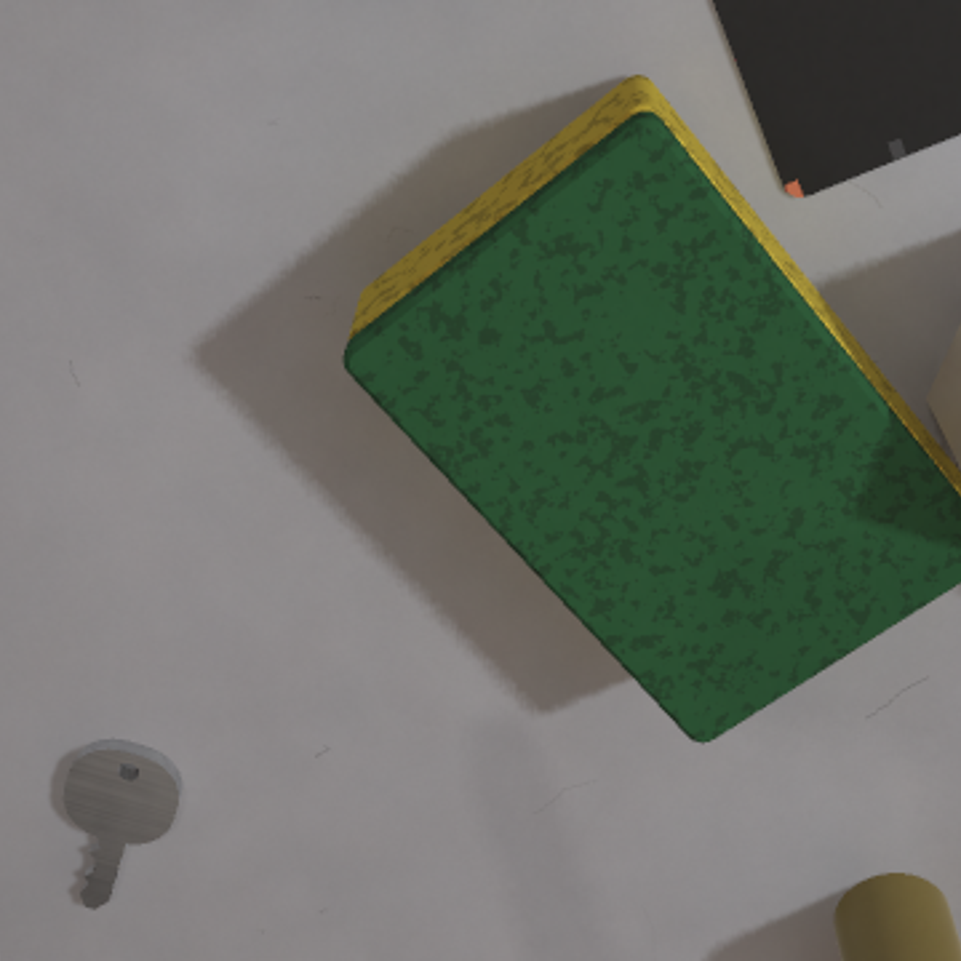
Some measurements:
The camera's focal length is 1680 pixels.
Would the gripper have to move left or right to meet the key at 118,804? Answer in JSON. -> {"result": "left"}
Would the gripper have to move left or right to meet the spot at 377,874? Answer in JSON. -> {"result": "left"}
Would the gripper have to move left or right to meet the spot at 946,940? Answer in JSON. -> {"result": "right"}
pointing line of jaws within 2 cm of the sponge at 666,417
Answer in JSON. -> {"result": false}
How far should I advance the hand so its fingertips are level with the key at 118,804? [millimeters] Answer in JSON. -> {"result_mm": 165}
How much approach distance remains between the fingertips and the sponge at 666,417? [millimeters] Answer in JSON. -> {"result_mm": 141}
